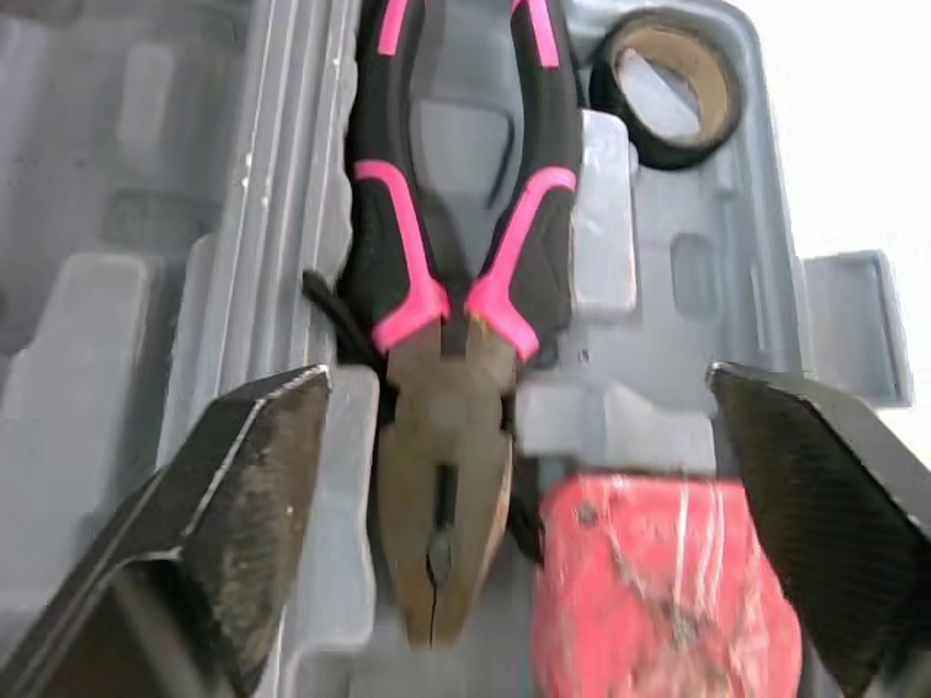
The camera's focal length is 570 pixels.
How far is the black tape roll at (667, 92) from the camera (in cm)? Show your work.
Real size: about 4.1 cm
Opposite edges: (613, 31), (716, 146)
Apparent size = sqrt((716 - 613)^2 + (146 - 31)^2) = 154 px
Depth = focal length * real size / apparent size = 570 * 4.1 / 154 = 15.2 cm
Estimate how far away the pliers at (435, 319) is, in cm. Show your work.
Real size: about 4.5 cm
Opposite edges: (356, 315), (563, 328)
Apparent size = sqrt((563 - 356)^2 + (328 - 315)^2) = 207 px
Depth = focal length * real size / apparent size = 570 * 4.5 / 207 = 12.4 cm
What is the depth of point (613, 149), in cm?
14.3
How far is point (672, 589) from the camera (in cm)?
11.4
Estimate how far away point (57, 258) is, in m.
0.114
